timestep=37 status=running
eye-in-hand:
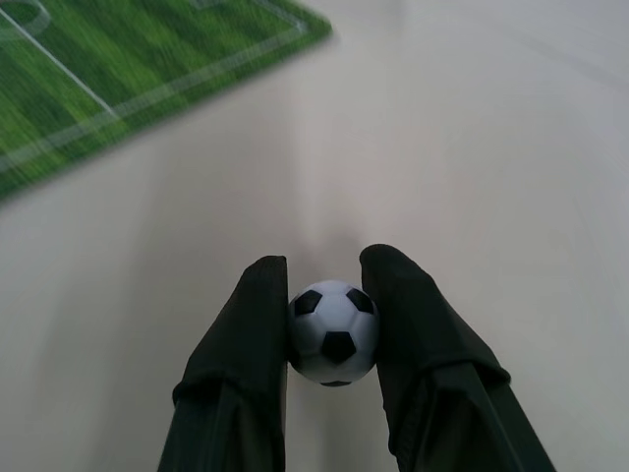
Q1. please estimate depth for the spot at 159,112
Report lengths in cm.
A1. 14.3

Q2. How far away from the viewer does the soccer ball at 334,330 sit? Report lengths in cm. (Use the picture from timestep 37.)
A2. 7.4

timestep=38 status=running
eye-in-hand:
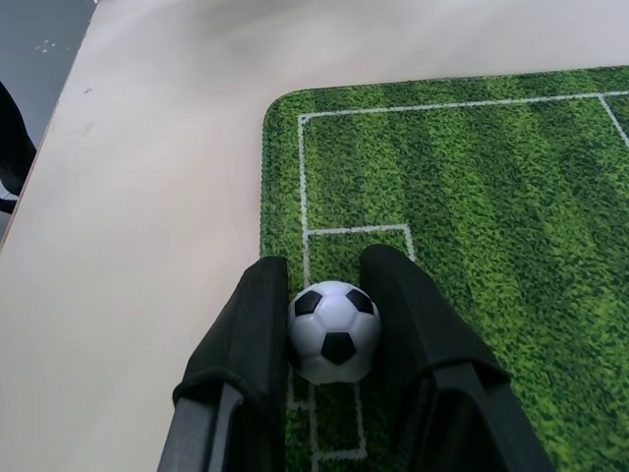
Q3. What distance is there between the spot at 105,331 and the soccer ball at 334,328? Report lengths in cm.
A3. 6.4

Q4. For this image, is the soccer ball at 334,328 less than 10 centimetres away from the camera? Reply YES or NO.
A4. YES

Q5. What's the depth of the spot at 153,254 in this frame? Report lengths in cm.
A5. 11.3

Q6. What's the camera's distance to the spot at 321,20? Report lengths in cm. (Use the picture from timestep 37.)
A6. 19.2

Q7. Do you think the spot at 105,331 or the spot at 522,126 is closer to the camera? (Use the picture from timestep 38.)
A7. spot at 105,331

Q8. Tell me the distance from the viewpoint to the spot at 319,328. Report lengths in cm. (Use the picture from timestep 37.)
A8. 7.5

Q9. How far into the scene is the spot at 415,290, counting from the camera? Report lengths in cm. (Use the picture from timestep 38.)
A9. 7.4

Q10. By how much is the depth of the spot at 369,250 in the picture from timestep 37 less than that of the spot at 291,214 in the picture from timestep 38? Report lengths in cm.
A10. 2.2

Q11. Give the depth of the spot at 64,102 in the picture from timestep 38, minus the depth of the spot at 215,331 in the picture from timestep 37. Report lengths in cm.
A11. 8.6

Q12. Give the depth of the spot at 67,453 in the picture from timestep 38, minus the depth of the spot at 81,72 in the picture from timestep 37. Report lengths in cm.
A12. -6.2

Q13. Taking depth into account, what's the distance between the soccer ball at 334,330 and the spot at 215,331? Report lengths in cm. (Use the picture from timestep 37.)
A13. 2.2

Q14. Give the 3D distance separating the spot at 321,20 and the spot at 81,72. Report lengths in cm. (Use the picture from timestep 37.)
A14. 11.3

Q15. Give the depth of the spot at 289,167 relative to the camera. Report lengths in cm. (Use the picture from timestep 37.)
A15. 14.1

